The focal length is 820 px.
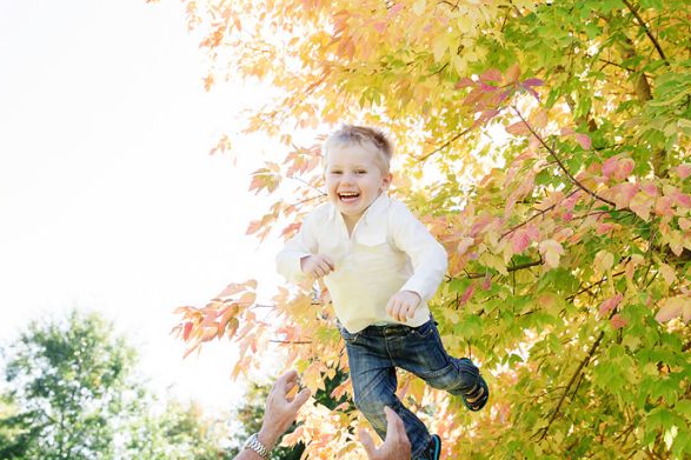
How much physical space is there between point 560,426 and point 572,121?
2417mm

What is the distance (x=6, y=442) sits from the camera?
2332cm

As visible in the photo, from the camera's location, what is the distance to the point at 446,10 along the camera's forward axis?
3.30m

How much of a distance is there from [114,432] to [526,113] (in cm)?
2112

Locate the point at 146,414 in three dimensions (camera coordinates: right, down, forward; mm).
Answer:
(-6178, 5746, 25670)

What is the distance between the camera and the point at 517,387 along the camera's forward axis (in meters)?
5.36

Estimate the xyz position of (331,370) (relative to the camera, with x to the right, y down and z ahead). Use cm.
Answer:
(-8, 83, 489)

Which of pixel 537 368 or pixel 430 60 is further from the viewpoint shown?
pixel 537 368

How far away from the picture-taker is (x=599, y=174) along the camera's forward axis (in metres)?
3.52

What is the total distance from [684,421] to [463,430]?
7.36 ft

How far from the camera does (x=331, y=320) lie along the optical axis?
4379mm

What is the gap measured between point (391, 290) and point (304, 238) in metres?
0.34

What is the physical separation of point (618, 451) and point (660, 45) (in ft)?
8.90

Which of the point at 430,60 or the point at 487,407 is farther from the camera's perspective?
the point at 487,407

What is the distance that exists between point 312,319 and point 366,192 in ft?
6.35

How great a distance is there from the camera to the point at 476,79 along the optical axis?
12.9 feet

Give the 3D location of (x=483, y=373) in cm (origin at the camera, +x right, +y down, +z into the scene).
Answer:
(73, 76, 433)

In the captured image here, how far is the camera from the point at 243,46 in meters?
6.84

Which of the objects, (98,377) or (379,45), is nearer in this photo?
(379,45)

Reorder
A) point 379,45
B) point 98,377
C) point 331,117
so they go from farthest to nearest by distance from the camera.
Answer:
point 98,377 > point 331,117 > point 379,45

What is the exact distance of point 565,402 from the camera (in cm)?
522

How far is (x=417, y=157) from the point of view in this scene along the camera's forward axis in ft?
21.5

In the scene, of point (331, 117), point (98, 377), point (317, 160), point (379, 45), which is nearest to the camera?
point (317, 160)
